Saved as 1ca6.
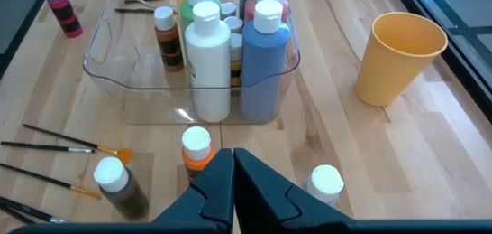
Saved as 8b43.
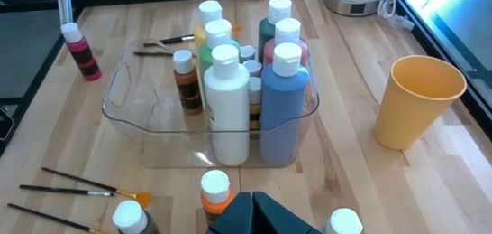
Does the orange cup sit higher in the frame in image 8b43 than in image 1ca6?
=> no
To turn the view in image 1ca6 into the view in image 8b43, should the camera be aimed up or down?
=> up
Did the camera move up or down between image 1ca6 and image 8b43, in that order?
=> up
